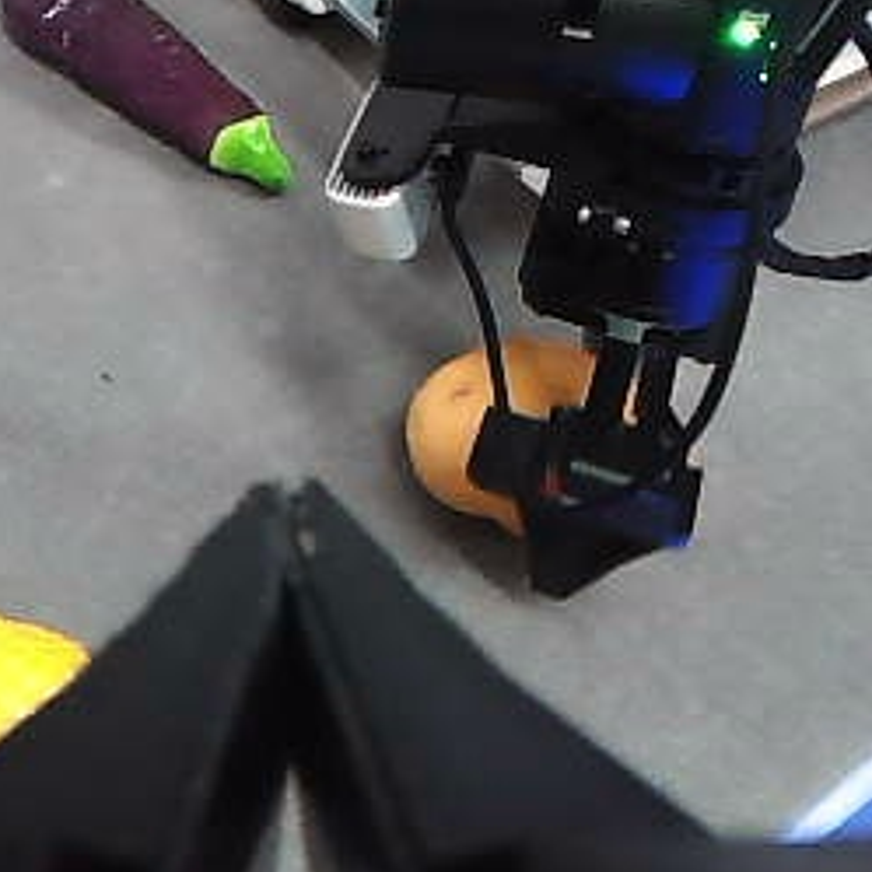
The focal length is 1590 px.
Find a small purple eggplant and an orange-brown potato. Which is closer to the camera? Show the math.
Small purple eggplant: at (68, 8), depth ≈ 66.3 cm
Orange-brown potato: at (551, 369), depth ≈ 51.2 cm
Compare the depths: 51.2 < 66.3
Closer: orange-brown potato
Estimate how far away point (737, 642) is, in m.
0.498
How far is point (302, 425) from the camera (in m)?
0.555
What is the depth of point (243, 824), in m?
0.098
